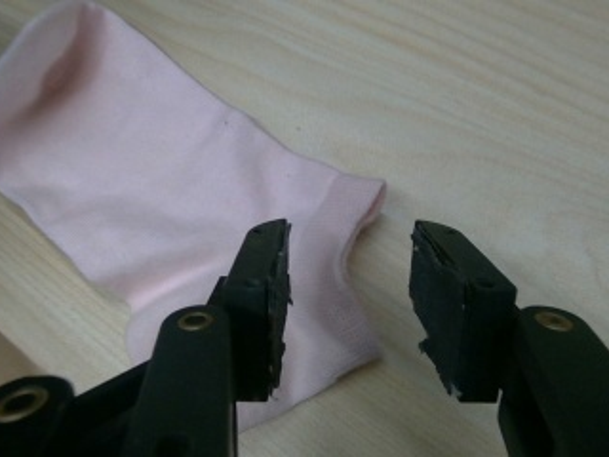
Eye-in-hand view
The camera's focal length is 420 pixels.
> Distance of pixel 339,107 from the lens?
0.156 meters.
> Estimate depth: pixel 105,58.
0.171 meters.
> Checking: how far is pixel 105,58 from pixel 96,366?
0.121 meters.
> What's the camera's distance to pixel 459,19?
0.160 meters.
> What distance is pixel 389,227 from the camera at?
0.140 meters.
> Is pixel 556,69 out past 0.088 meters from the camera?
Yes.
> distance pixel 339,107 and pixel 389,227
0.050 meters.
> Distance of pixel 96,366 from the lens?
0.140 meters.
